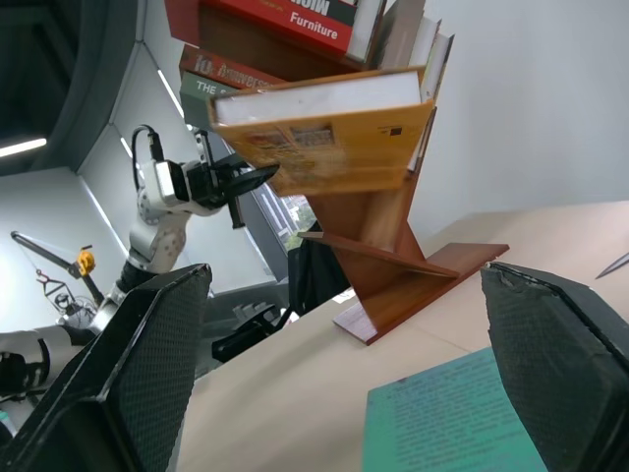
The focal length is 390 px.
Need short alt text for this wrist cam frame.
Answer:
Robot workspace with a wooden bookshelf on a table
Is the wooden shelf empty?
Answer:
No, it's holding books
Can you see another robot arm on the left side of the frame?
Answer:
Yes, there's a white and black arm on the left.
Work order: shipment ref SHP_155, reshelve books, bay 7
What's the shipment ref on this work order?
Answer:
SHP_155
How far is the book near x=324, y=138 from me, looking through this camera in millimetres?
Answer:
356 mm or so.
